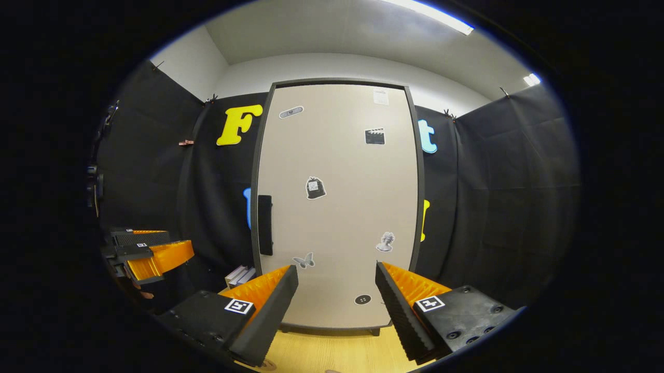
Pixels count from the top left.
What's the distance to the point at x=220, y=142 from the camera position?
80.6cm
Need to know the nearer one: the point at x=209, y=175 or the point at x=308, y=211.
the point at x=308, y=211
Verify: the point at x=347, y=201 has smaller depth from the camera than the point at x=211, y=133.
yes
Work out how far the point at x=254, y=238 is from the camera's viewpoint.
33.4cm
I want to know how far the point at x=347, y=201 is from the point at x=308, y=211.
8.5cm
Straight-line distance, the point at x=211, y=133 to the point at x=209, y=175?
31.3cm
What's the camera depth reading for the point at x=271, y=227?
32.1cm
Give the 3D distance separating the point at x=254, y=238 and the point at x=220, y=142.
83.0cm
